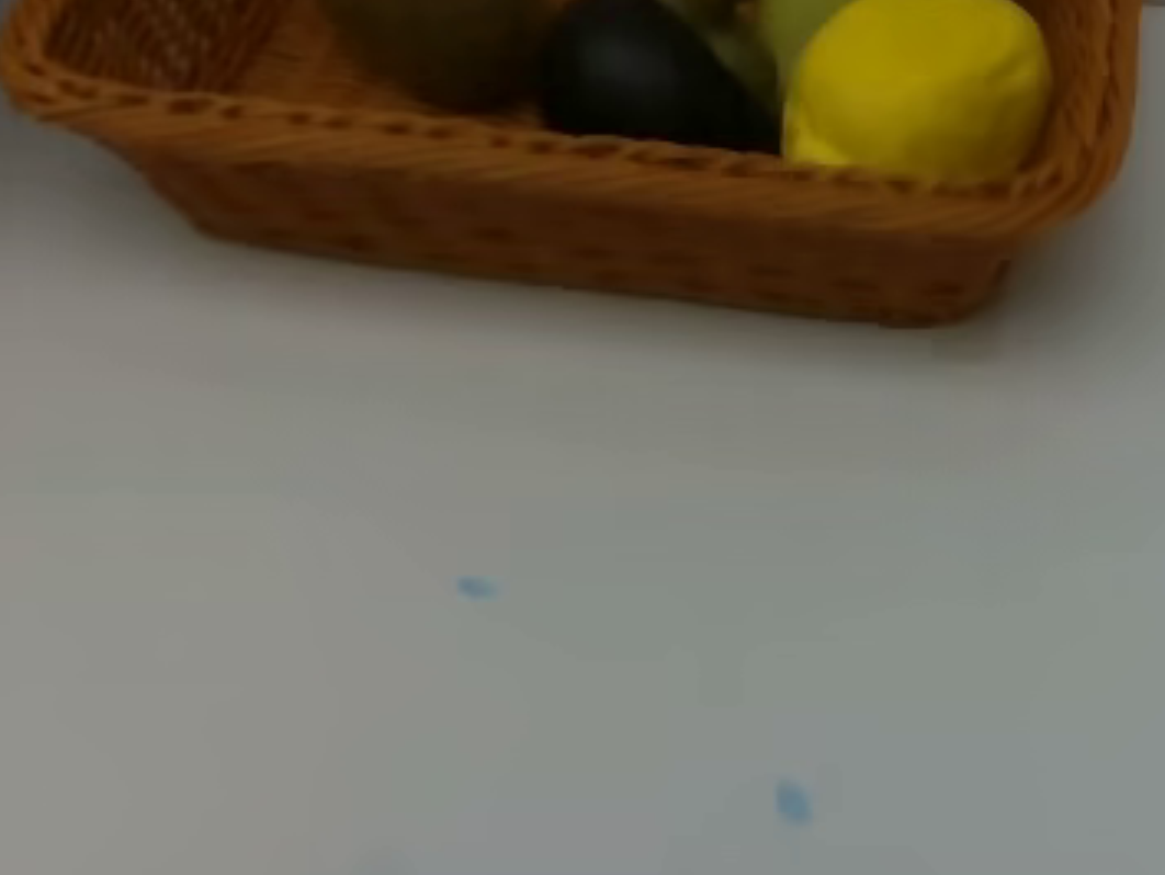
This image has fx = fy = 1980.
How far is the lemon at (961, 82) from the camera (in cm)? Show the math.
Actual size ≈ 6.9 cm
Endpoints: (800, 59), (1051, 95)
Size in the image = √((1051 - 800)² + (95 - 59)²) = 254 px
Depth = focal length · actual size / size in the image = 1980 · 6.9 / 254 = 53.8 cm
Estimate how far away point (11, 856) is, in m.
0.432
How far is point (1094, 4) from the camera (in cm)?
55.7
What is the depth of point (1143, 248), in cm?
58.5
